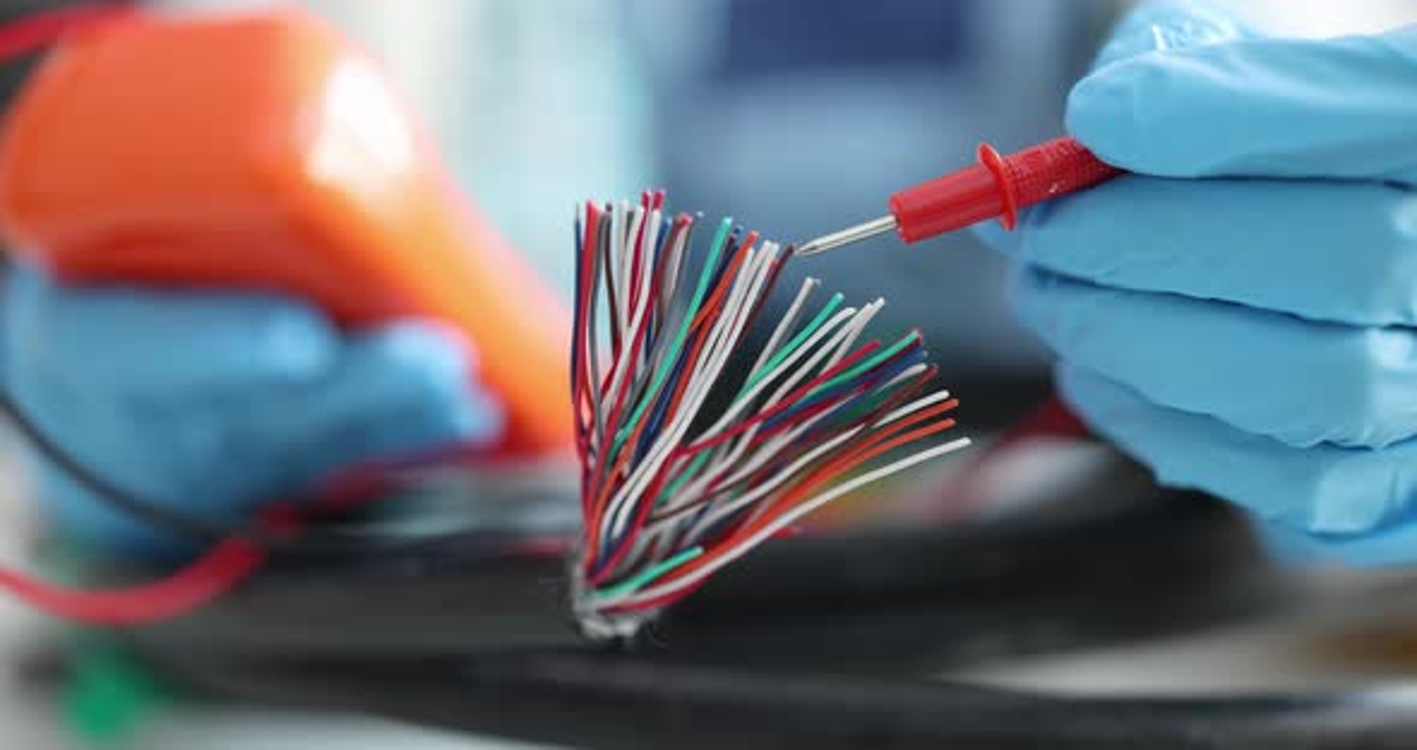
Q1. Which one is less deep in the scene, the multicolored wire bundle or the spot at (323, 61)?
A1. It's the multicolored wire bundle.

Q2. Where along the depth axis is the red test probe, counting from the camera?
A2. The red test probe sits about 0.284 m away.

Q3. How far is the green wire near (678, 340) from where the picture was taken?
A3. The depth is 0.287 m.

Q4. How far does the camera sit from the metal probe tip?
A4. Close to 0.277 m.

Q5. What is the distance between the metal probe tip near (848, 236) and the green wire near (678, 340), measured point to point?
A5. I get 0.036 m.

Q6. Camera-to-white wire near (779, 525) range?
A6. The white wire near (779, 525) sits about 0.300 m away.

